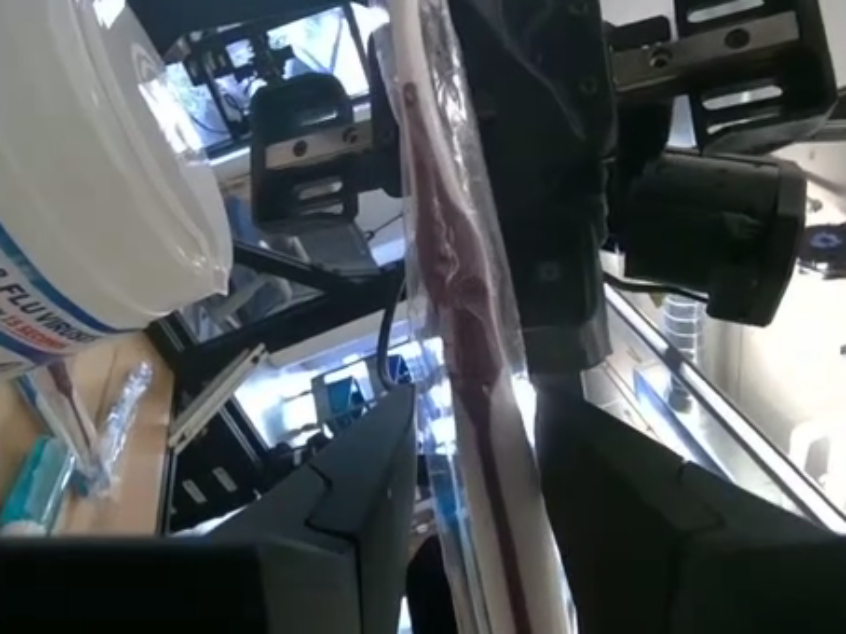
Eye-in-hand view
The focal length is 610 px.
Query: How far from the tips of my gripper is the wrapper at pixel (491, 465), in centimeters?
Result: 1.2
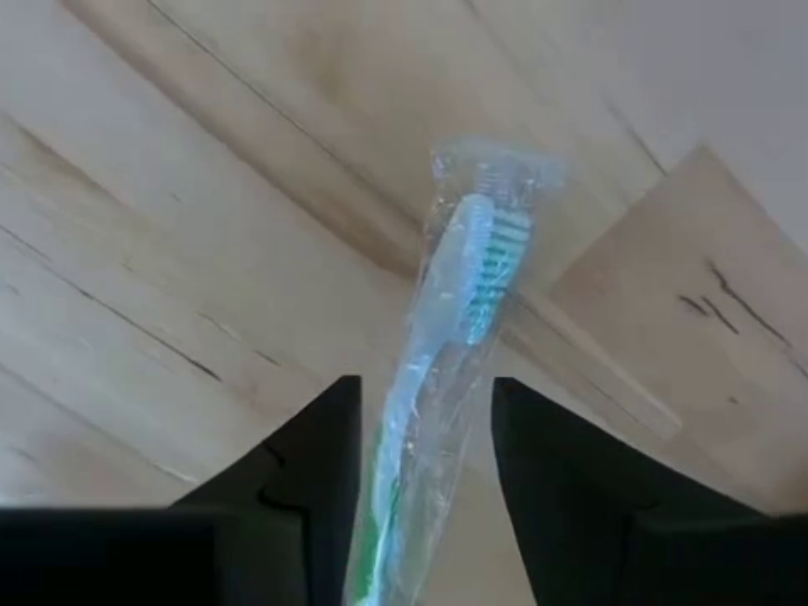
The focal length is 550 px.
Query: How far from the tips of my gripper is the toothbrush at pixel (482, 246), in centimeters?
Result: 3.3
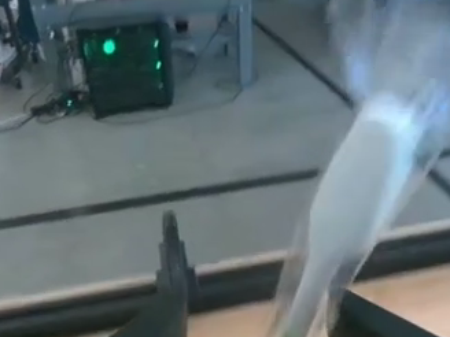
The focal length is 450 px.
Query: How far from the tips of my gripper is the toothbrush at pixel (361, 189), in centimeters?
Result: 3.8
